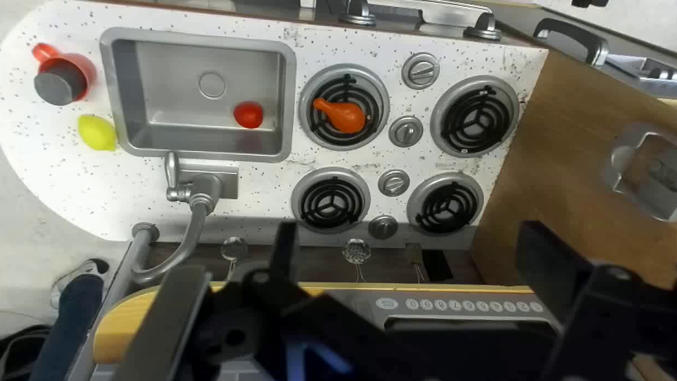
Q: Give the depth of the faucet @ [206, 187] relative to the camera.
A: 0.590 m
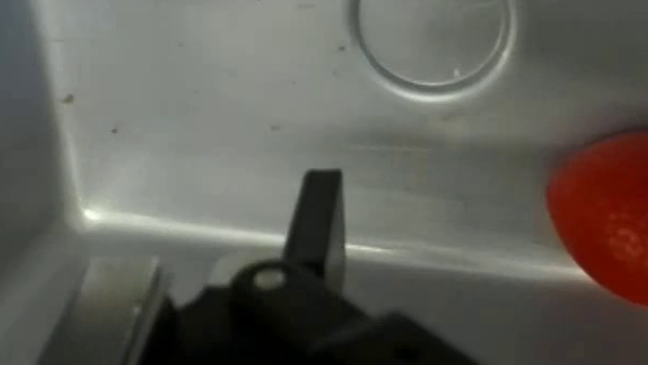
Q: Give the depth of pixel [62, 53] relative to the camera.
A: 0.229 m
